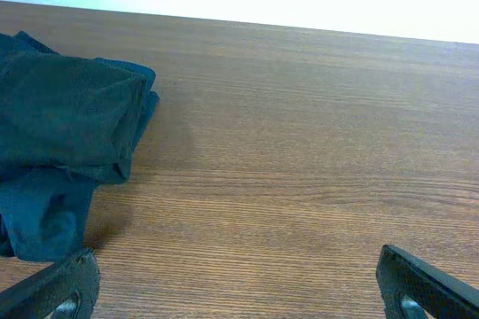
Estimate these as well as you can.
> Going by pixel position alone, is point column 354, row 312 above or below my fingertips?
Below.
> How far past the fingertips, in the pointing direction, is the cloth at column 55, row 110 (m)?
0.149 meters.
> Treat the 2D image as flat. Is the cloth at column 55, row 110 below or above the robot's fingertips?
Above.
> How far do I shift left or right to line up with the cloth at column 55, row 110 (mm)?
Left 146 millimeters.
